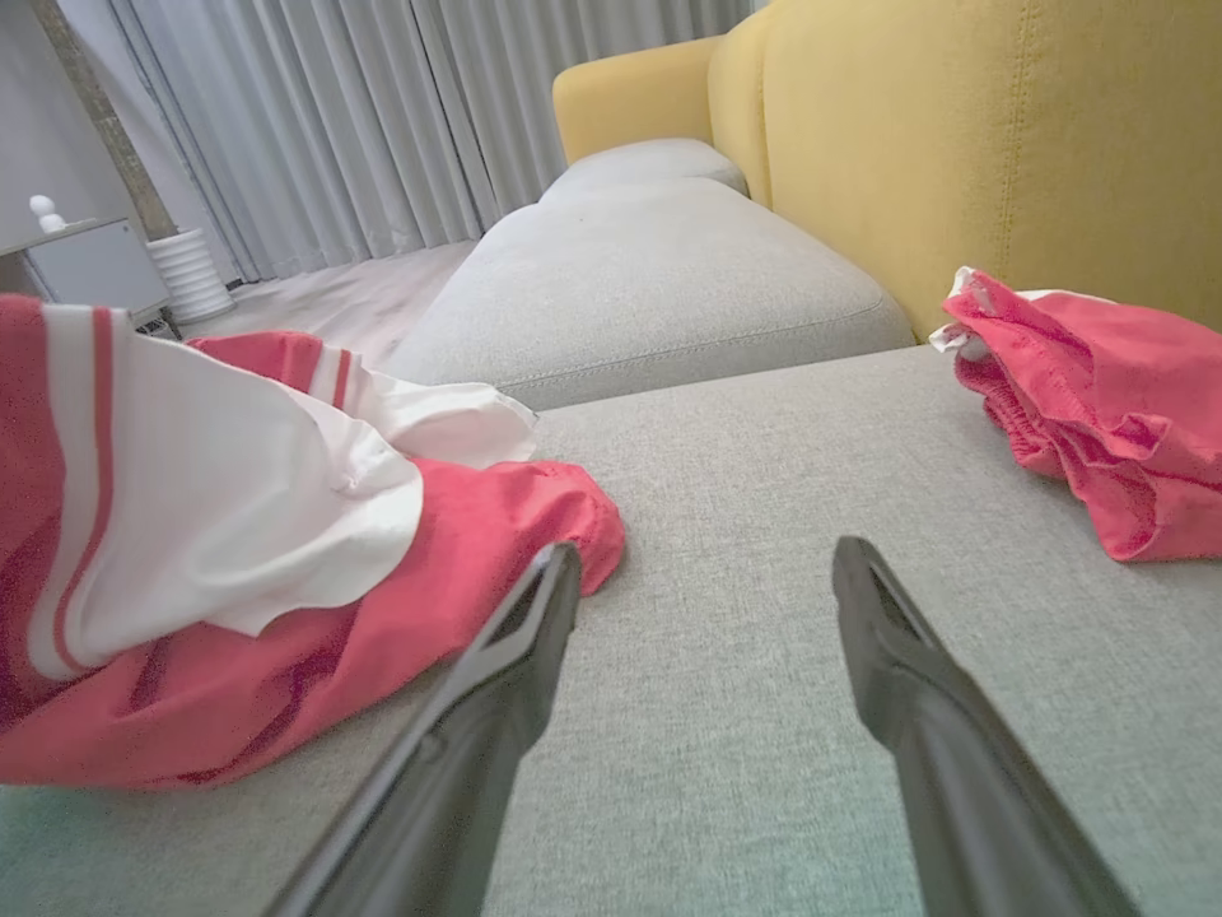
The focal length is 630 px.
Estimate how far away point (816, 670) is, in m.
0.195
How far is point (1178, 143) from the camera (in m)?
0.457
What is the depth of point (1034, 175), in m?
0.482
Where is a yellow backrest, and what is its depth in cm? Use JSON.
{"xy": [1078, 144], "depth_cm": 46.2}
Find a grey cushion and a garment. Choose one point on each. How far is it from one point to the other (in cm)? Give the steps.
Grey cushion: at (637, 288), depth ~ 66.7 cm
Garment: at (183, 568), depth ~ 17.5 cm
Difference across the image ~ 26.5 cm
Depth difference = 66.7 - 17.5 = 49.2 cm
Distance = sqrt(difference across the image**2 + depth difference**2) = sqrt(26.5**2 + 49.2**2) = 55.9 cm
